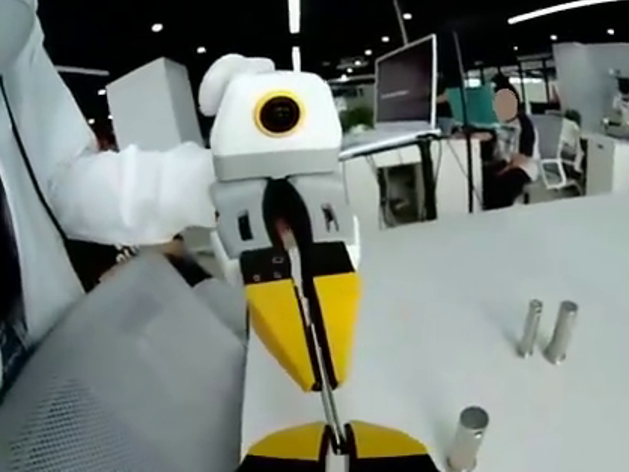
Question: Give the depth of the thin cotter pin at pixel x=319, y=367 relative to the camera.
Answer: 116 millimeters.

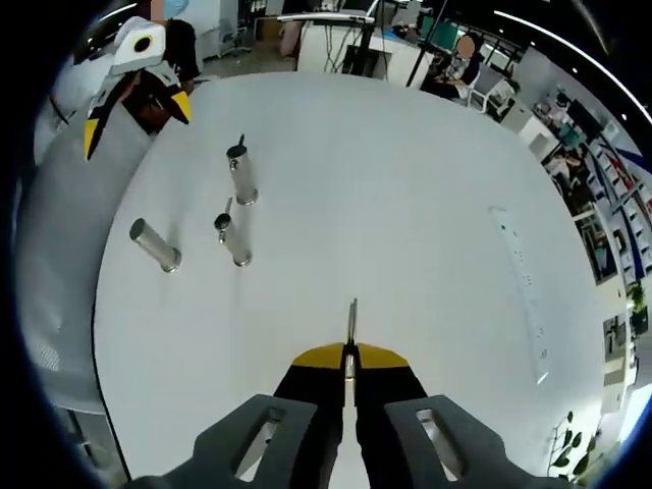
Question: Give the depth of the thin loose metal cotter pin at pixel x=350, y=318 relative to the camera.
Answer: 174 millimeters.

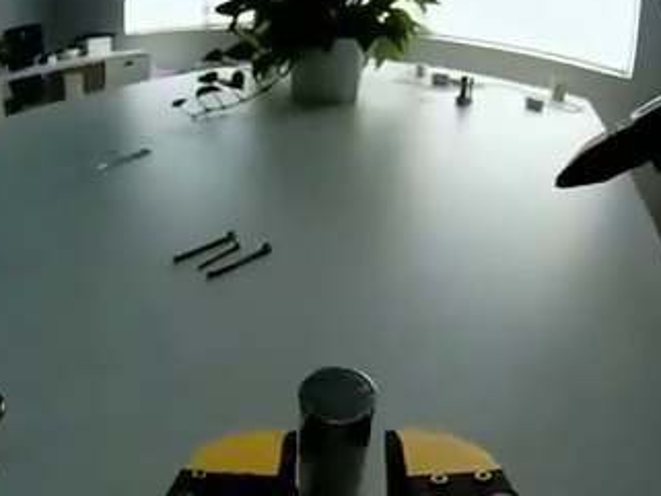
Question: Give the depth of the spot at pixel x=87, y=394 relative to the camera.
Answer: 169 millimeters.

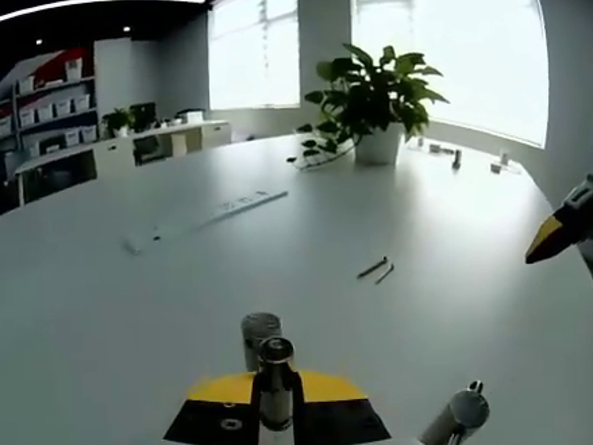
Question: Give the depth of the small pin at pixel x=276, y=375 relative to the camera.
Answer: 99 millimeters.

